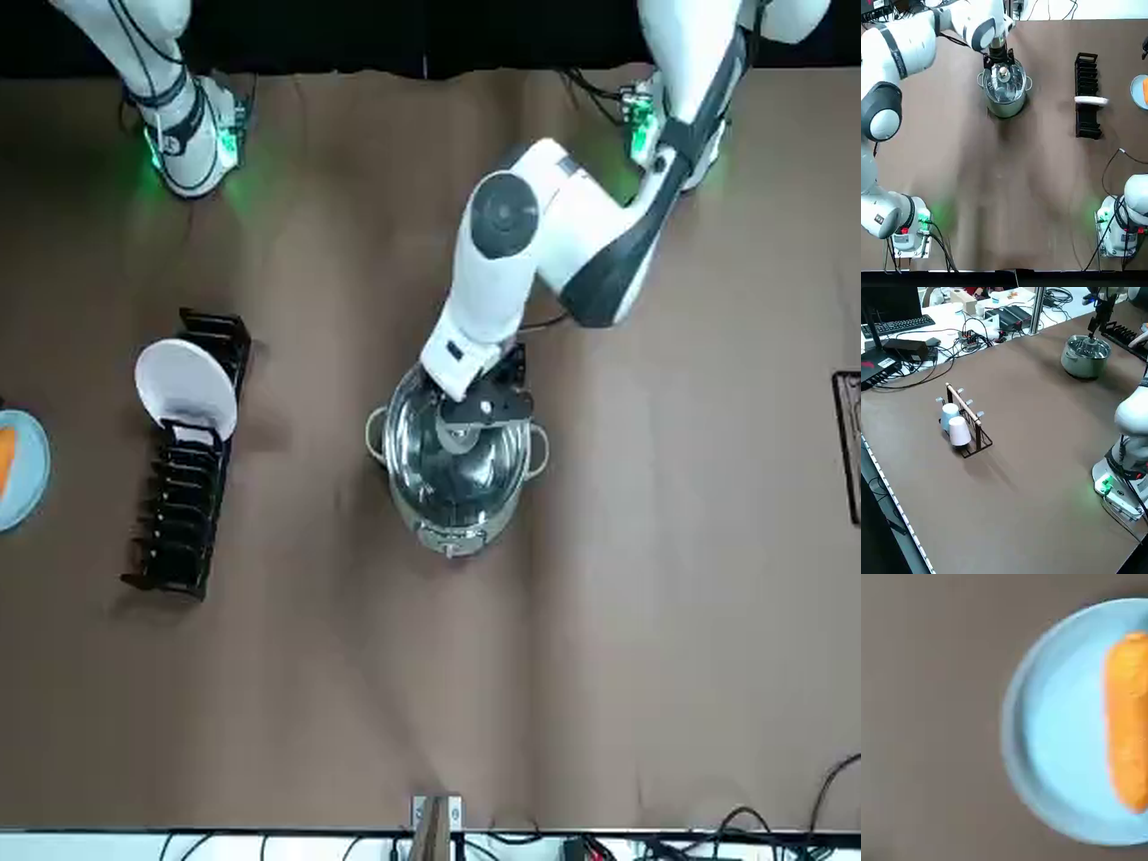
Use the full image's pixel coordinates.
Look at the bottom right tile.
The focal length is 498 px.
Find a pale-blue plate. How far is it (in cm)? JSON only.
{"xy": [1068, 770], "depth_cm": 39.4}
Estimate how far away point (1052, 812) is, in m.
0.398
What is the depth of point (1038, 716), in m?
0.384
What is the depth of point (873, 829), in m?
0.408
